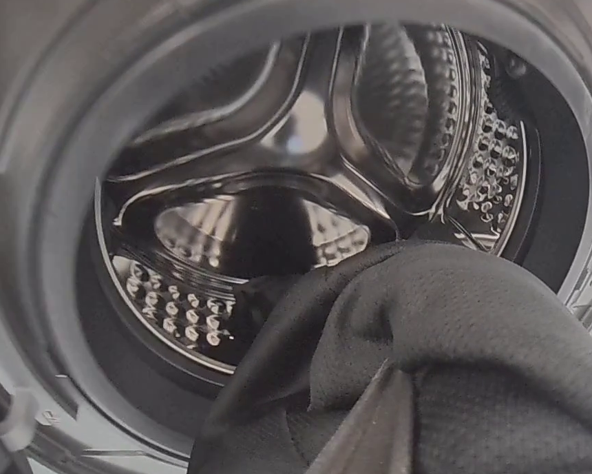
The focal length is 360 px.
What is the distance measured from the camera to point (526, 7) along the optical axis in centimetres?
10.1

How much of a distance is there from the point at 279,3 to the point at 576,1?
0.434ft

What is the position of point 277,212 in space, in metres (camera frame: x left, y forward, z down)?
(0.026, 0.487, -0.031)

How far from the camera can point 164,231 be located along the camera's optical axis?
0.476 meters

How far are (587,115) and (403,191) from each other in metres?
0.367

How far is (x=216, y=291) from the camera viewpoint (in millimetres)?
518

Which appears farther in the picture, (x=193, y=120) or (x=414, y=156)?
(x=414, y=156)

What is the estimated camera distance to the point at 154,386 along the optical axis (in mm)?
225

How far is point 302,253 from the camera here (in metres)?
0.533

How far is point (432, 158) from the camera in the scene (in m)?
0.485

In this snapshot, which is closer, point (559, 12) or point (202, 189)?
point (559, 12)

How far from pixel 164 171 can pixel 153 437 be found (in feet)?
0.980

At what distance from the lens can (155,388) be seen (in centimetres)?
22.4

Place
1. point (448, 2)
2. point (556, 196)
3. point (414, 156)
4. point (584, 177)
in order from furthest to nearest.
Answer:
point (414, 156), point (556, 196), point (584, 177), point (448, 2)

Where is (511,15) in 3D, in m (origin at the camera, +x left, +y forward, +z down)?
(-0.077, 0.101, -0.084)

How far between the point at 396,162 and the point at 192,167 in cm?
26.3

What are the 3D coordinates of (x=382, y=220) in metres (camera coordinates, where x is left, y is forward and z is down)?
(-0.124, 0.516, -0.022)

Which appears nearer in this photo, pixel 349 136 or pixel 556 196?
pixel 556 196

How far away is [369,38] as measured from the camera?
0.372 metres

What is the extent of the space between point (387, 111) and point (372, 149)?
0.053 metres

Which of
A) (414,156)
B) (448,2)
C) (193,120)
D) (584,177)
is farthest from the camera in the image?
(414,156)

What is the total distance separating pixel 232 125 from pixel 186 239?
0.169 meters

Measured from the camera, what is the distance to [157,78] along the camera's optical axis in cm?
10.4
